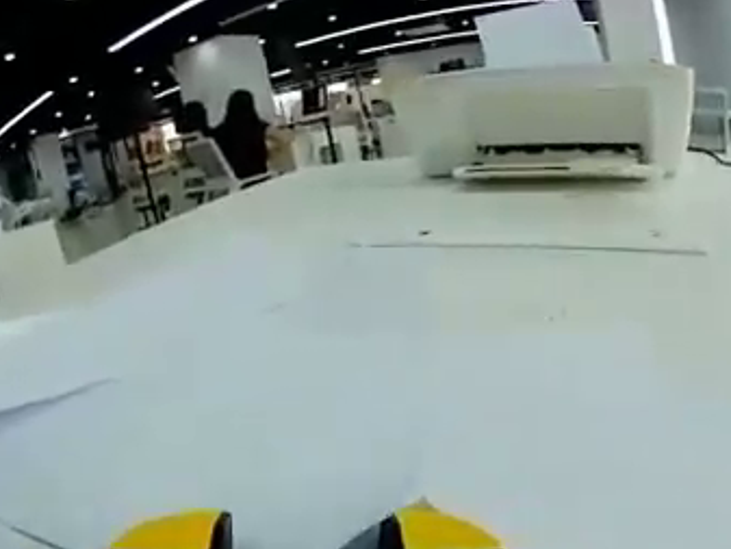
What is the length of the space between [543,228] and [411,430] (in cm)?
26.3

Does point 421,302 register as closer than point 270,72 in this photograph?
Yes

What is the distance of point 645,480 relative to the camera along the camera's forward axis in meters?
0.11

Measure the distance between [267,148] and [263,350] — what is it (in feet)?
9.94

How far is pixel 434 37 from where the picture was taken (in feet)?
16.77

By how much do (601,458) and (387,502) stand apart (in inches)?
2.86

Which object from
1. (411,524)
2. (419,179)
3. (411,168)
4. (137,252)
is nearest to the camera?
(411,524)

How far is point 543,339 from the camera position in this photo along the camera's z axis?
204 mm

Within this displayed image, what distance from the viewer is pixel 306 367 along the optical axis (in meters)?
0.21

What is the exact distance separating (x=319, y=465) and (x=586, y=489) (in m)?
0.09

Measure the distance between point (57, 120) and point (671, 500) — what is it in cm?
577.4

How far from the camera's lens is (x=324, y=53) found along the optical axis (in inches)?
209.04

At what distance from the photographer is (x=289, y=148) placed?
3322 mm

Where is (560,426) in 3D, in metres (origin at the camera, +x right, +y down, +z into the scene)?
(0.071, 0.052, 0.147)

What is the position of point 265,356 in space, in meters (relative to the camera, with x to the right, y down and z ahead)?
(-0.051, 0.043, 0.230)

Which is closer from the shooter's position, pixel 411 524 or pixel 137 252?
pixel 411 524

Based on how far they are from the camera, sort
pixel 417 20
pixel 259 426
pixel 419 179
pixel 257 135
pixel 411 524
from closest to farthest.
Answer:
pixel 411 524 < pixel 259 426 < pixel 419 179 < pixel 257 135 < pixel 417 20

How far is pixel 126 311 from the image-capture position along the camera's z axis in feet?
1.09

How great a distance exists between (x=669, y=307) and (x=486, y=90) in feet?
1.45

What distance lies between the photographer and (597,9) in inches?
162.75

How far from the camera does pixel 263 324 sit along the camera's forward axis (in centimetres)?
27.0

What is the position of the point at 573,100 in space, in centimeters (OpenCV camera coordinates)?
(28.1, -23.0, 53.1)

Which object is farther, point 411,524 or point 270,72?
point 270,72
